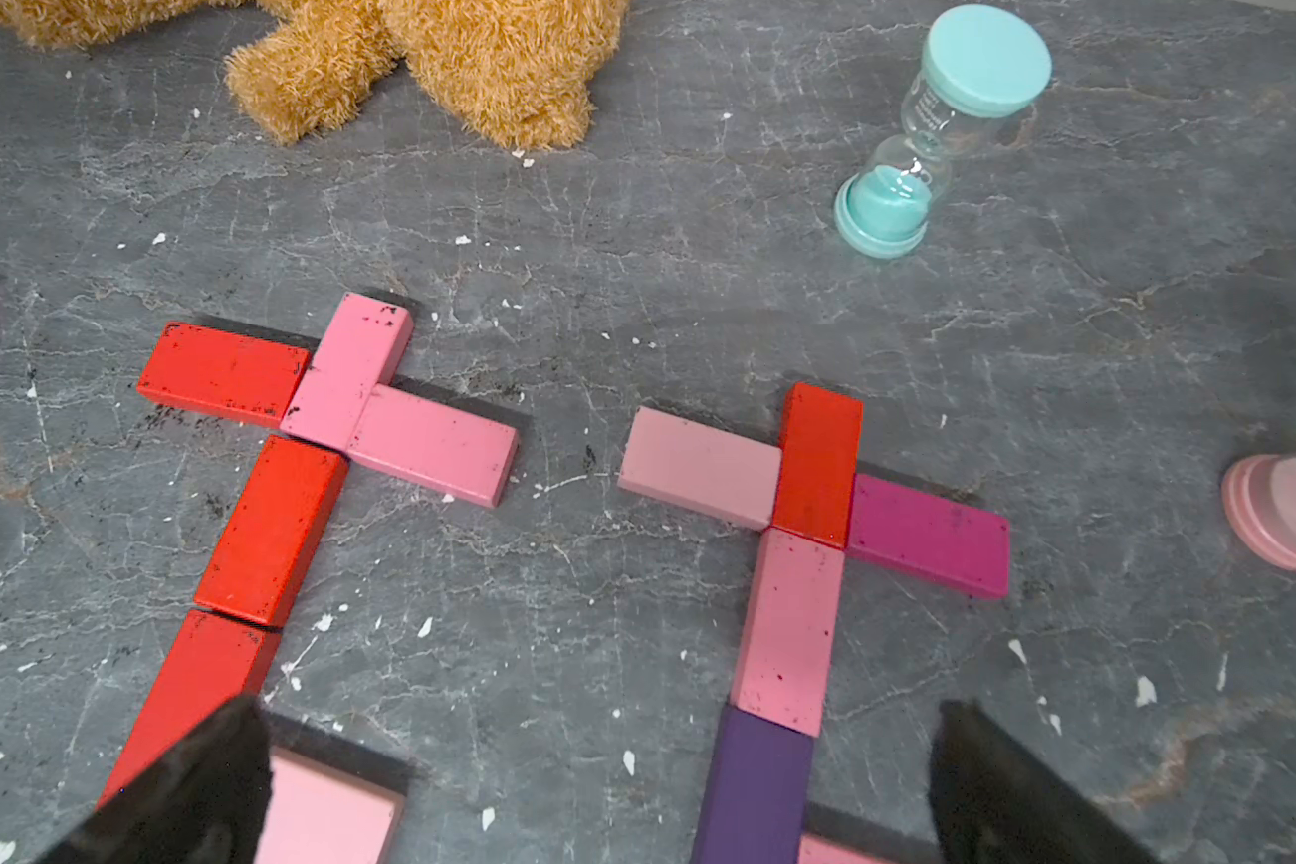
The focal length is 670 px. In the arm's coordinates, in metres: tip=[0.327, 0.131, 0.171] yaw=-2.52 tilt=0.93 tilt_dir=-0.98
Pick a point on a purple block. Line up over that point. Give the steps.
Purple block: at (748, 825)
Going straight down, the gripper lands at: (588, 718)
Offset right in the picture: about 0.053 m
Offset up in the picture: about -0.028 m
Picture right, in the arm's axes = (cos(yaw), sin(yaw)) = (cos(-2.52), sin(-2.52)) = (-0.813, -0.582)
Picture up, in the arm's axes = (-sin(yaw), cos(yaw)) = (0.582, -0.813)
Move = offset right * picture right + offset up * picture up = 0.053 * (-0.813, -0.582) + (-0.028) * (0.582, -0.813) = (-0.059, -0.008) m
Target = tip + move = (0.327, 0.131) + (-0.059, -0.008) = (0.268, 0.123) m
Length of the move = sqrt((-0.059)^2 + (-0.008)^2) = 0.060 m
Already lined up (within 0.02 m)? 0.060 >= 0.02, so no
